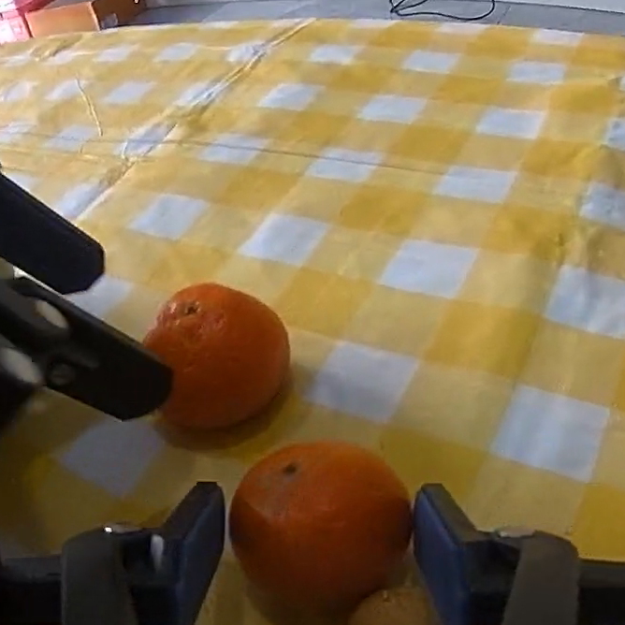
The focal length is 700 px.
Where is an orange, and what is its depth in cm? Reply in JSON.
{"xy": [320, 528], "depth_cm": 13.2}
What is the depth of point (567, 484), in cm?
18.5
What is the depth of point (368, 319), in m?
0.244
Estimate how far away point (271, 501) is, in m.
0.137
